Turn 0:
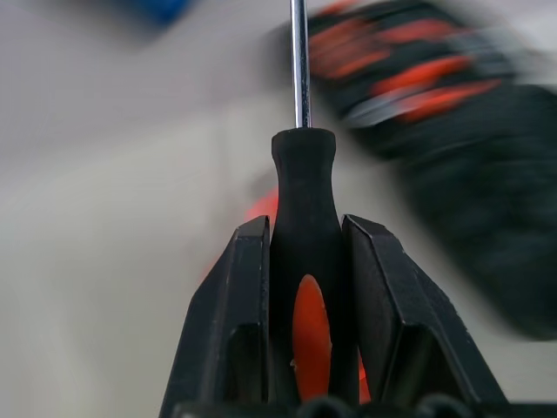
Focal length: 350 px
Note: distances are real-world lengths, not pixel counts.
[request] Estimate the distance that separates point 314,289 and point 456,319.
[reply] approximately 3 cm
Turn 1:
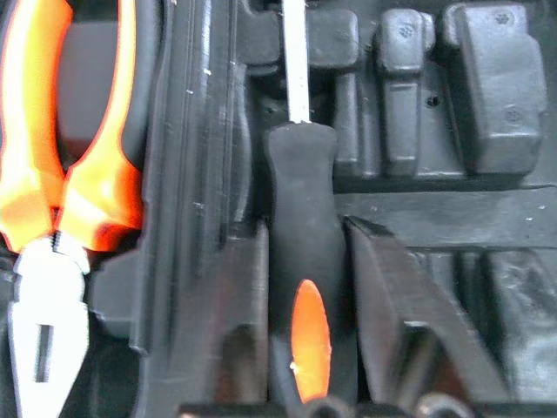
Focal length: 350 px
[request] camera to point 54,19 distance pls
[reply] approximately 11 cm
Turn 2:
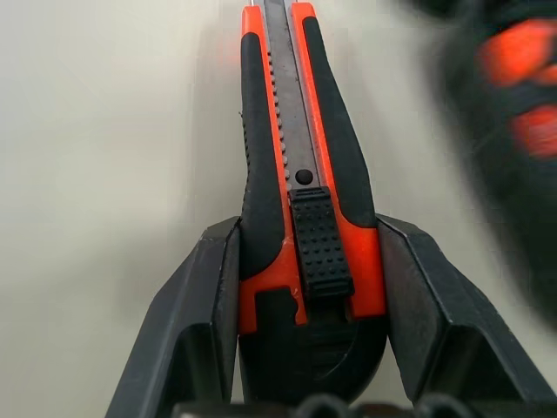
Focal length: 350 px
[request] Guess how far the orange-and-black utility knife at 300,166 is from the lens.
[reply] approximately 10 cm
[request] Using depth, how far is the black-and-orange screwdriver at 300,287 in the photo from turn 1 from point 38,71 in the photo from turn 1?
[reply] approximately 10 cm
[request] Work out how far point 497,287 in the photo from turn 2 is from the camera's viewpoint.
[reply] approximately 11 cm
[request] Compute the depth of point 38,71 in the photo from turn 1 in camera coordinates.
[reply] approximately 10 cm
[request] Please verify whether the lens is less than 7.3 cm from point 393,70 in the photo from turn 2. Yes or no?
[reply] no
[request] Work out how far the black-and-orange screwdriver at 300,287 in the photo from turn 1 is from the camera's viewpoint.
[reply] approximately 8 cm
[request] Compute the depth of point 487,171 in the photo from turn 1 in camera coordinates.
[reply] approximately 9 cm
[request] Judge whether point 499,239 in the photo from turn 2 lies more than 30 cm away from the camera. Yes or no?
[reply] no
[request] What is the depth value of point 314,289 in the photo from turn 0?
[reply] approximately 8 cm
